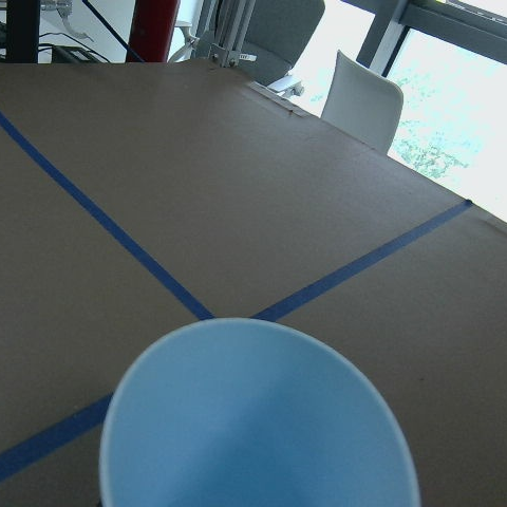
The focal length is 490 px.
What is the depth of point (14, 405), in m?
0.21
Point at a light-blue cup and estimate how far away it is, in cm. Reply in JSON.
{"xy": [237, 412], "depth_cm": 17.3}
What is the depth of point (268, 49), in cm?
183.9
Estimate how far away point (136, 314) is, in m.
0.27
